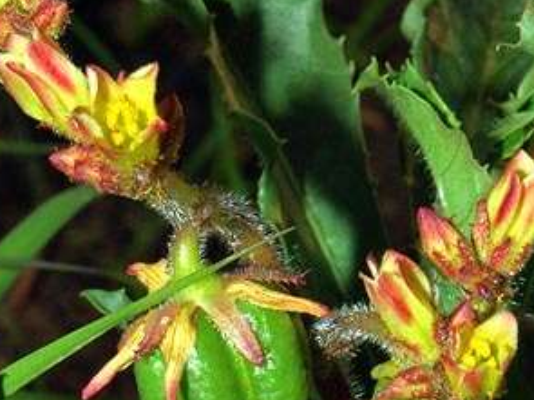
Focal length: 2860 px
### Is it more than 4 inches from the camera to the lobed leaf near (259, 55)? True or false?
True.

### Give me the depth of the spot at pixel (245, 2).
The depth is 24.1 centimetres.

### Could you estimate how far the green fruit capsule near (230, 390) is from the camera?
Depth: 19.5 centimetres.

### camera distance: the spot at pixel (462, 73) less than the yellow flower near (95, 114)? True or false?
False.

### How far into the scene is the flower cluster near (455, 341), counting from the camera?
Depth: 19.2 centimetres.

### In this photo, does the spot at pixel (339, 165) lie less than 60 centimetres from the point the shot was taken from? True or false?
True.

